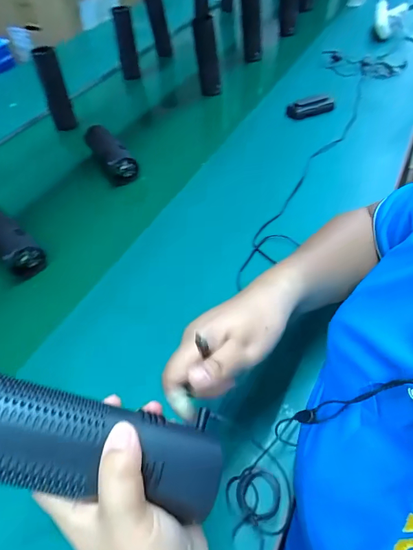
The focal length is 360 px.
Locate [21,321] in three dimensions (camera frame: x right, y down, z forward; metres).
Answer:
(-0.314, 0.078, 0.615)

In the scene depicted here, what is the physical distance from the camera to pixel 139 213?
29.74 inches

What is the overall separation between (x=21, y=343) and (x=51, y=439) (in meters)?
0.466

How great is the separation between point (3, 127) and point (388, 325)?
1.111m

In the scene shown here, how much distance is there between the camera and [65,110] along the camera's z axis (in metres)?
0.876

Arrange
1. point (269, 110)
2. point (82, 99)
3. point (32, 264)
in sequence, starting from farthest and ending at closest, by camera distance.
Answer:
point (82, 99)
point (269, 110)
point (32, 264)

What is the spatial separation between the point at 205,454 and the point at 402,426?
125 mm

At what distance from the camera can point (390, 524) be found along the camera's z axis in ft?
0.656

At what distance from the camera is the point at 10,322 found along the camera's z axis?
0.602 m

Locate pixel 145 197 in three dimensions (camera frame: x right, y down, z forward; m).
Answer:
(-0.125, -0.160, 0.752)

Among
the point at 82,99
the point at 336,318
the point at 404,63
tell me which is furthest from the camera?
the point at 82,99

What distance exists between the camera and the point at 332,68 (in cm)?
94.8

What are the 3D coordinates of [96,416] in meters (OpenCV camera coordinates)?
(-0.064, 0.082, 0.212)

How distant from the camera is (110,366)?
1.934 feet

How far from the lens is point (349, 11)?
4.200 feet

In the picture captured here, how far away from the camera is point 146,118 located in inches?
40.26

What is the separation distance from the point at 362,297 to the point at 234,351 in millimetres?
134

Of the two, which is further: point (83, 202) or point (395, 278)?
point (83, 202)

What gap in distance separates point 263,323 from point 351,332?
8.3 cm

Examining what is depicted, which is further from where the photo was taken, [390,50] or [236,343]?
[390,50]

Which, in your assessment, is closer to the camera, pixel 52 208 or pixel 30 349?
pixel 30 349

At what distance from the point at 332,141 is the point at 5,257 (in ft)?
2.082

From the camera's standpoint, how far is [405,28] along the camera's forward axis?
102.7 cm
